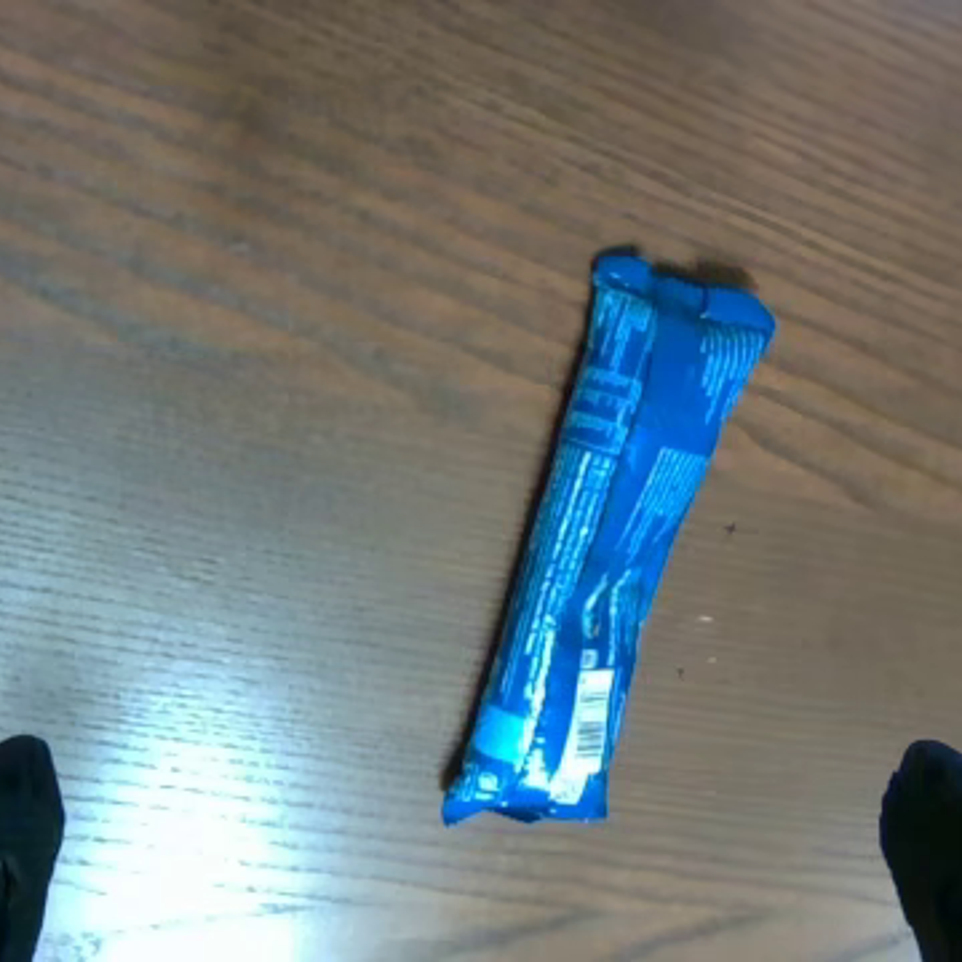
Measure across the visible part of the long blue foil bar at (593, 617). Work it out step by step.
Physical size ≈ 18.9 cm
Edge pixels: (537, 819), (689, 281)
Size in the image = √((689 − 537)² + (819 − 281)²) = 559 px
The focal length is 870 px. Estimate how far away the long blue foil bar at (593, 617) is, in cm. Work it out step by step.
Depth = focal length × physical size / size in the image = 870 × 18.9 / 559 = 29.4 cm
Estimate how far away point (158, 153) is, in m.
0.24
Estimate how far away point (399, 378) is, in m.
0.28
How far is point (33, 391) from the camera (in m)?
0.25
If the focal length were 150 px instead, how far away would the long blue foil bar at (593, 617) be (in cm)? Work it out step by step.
Depth = focal length × physical size / size in the image = 150 × 18.9 / 559 = 5.1 cm
